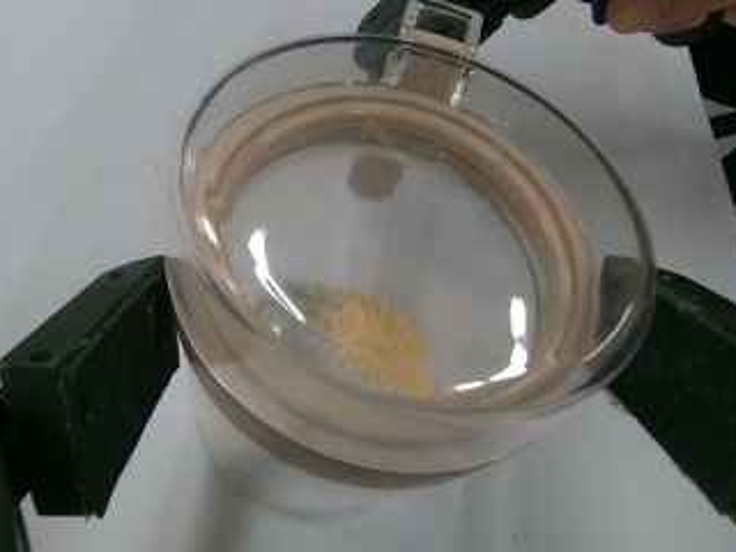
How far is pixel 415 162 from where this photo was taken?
0.098m

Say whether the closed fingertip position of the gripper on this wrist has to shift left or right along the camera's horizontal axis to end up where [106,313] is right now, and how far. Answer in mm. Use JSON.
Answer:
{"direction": "left", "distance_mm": 41}

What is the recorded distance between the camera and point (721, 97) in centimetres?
131.6

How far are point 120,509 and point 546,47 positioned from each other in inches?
12.28

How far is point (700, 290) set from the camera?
0.283 feet

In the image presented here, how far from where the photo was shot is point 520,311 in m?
0.090

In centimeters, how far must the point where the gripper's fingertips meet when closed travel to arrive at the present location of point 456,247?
2.3

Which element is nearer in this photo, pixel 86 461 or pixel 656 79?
pixel 86 461

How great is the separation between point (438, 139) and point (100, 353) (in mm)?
71

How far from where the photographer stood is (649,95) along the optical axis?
301 mm

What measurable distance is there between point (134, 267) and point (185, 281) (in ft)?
0.067

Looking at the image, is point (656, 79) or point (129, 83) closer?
point (129, 83)

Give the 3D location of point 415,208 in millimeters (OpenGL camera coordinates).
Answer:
(9, 13, -97)

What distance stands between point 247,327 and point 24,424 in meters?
0.031

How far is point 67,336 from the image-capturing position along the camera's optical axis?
0.067 meters

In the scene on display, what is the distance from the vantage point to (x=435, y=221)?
97mm

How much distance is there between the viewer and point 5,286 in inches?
6.24

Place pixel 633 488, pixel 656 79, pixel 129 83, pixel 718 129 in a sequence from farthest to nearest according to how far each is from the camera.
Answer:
pixel 718 129, pixel 656 79, pixel 129 83, pixel 633 488

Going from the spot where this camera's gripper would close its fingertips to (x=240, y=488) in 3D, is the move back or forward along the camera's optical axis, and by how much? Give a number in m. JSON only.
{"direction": "forward", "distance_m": 0.036}

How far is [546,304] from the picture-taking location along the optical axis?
8.9cm

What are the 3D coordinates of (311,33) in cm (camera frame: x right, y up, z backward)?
(-3.0, 12.6, -25.8)

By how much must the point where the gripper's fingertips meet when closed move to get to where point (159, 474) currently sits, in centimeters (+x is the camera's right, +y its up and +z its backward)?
(-6.4, -5.7, -3.2)

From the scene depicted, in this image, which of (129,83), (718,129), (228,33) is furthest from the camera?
(718,129)

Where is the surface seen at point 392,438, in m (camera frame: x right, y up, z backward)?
(0.003, -0.024, -0.073)

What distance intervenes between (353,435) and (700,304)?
59 mm

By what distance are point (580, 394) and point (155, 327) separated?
70 mm

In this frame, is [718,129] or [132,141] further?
[718,129]
